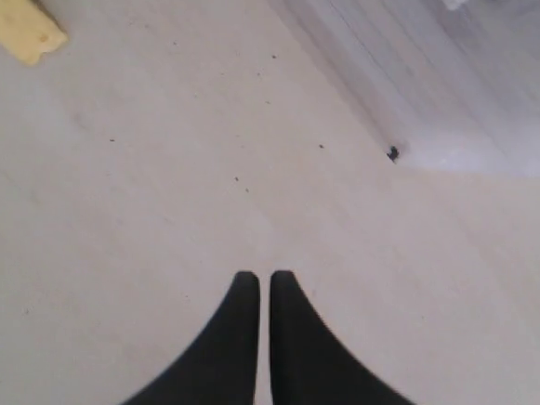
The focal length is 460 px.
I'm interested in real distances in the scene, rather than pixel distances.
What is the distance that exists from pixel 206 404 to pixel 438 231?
0.290 meters

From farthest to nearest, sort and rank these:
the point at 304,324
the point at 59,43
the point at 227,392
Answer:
1. the point at 59,43
2. the point at 304,324
3. the point at 227,392

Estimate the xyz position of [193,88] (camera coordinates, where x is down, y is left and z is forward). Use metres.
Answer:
(-0.078, 0.052, 0.309)

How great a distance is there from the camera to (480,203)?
1.065 feet

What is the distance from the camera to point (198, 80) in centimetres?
30.9

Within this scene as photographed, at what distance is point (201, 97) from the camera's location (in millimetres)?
310

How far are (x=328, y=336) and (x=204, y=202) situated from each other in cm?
23.7

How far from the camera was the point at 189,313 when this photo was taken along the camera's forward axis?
321 millimetres

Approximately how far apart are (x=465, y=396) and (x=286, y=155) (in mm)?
213

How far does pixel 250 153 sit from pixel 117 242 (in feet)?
0.358

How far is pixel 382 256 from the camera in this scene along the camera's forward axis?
32.4cm

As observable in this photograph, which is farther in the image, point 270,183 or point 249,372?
point 270,183

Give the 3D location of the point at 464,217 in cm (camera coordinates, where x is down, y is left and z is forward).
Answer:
(1.1, -13.7, 32.5)

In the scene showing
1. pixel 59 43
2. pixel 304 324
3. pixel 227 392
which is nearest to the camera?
pixel 227 392

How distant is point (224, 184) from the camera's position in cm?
31.5

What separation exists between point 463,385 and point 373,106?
20.8cm

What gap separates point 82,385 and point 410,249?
0.803ft

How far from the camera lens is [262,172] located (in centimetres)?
31.6

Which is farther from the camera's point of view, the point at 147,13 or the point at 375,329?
the point at 375,329

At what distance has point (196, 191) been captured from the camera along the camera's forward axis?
315 mm

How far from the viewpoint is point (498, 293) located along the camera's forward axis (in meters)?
0.330

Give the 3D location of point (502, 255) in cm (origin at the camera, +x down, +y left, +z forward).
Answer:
(3.8, -16.4, 32.8)
